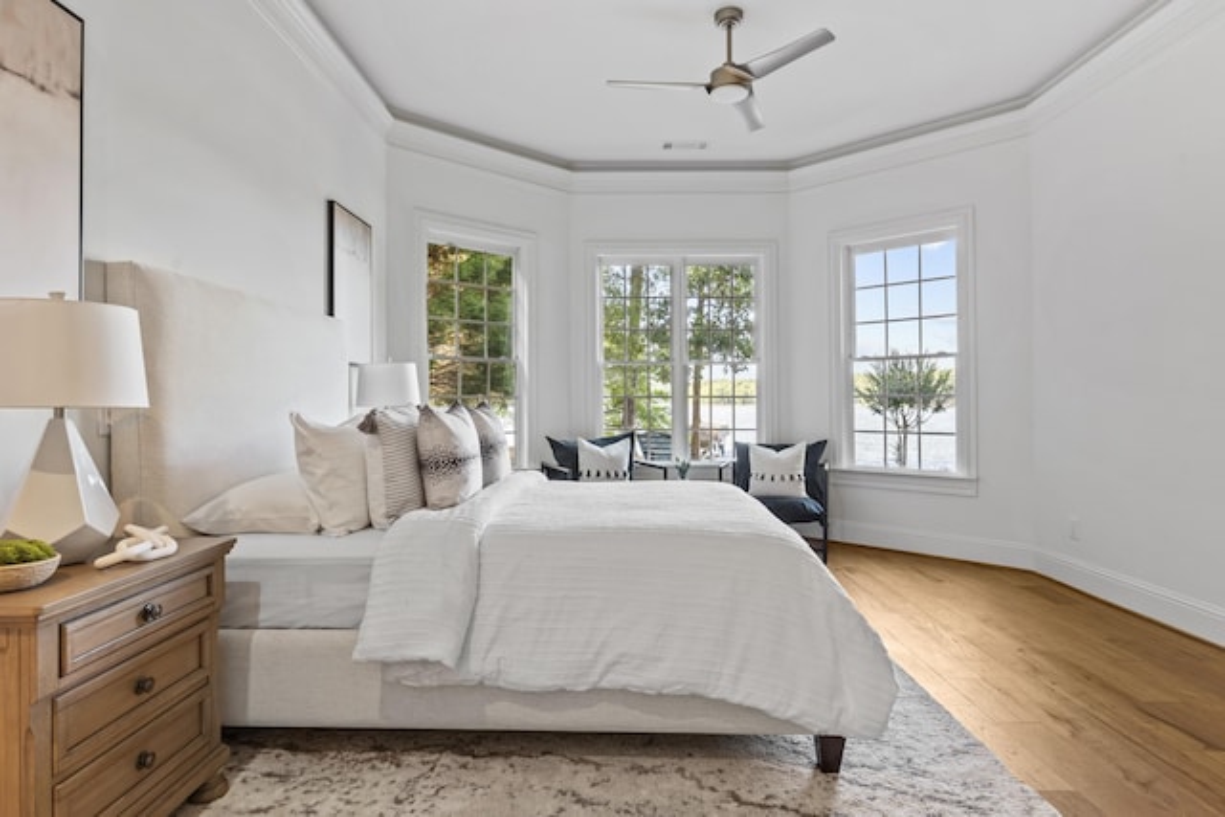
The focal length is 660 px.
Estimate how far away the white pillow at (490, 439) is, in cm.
297.5
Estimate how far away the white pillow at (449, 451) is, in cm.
233.0
